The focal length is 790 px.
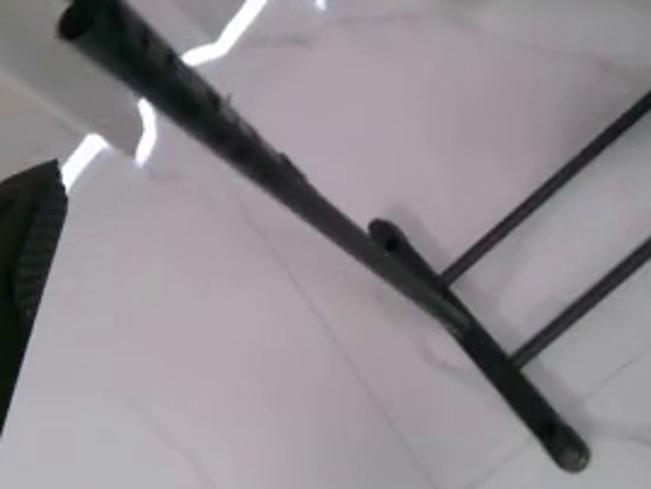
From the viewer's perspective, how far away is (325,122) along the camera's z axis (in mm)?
1220

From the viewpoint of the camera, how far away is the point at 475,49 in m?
1.154

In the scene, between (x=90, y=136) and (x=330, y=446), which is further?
(x=90, y=136)

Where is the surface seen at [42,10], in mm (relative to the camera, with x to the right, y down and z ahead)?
(-415, -343, 1121)

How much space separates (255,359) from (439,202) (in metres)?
0.344

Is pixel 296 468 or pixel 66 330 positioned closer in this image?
pixel 296 468

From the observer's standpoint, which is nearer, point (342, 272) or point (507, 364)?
point (507, 364)

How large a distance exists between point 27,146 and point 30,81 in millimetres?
170

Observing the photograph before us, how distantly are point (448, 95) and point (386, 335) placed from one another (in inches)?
14.29

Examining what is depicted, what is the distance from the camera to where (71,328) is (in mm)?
1291

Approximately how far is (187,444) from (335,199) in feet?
1.352

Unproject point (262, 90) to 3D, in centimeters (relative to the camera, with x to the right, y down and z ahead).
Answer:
(-10.5, -25.6, 129.3)

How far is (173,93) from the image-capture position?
1.457 feet

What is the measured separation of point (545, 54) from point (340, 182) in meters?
0.345

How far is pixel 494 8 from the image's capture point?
1.162 metres

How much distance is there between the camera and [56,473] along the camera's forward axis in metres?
1.207

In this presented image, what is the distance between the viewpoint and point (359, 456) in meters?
1.026

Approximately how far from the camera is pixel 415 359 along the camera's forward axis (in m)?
1.038

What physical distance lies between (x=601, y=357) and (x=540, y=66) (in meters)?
0.415

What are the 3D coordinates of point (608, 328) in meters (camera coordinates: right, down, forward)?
(0.338, 0.099, 0.951)

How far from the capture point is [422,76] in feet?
3.855
